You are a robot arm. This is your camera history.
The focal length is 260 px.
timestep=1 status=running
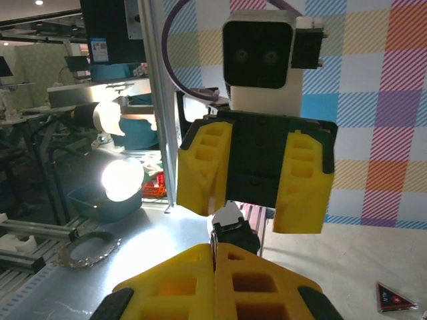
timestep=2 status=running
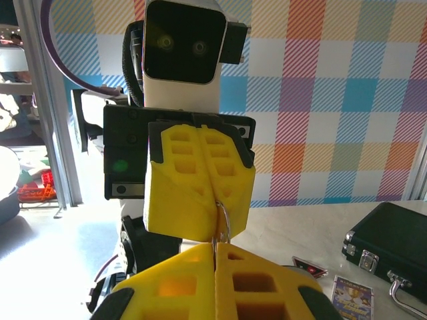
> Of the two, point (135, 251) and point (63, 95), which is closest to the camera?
Point (135, 251).
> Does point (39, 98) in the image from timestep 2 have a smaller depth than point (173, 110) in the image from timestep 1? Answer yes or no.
Yes.
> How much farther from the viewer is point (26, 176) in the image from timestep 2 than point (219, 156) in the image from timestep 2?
65.7cm.
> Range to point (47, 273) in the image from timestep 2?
47.8cm.
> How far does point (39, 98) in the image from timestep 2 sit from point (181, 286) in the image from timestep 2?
66.4cm.
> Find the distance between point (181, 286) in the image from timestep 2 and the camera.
7.3cm.
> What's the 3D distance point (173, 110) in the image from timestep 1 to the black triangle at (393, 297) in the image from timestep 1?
66.0cm.
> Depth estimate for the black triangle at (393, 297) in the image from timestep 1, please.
47.1cm.
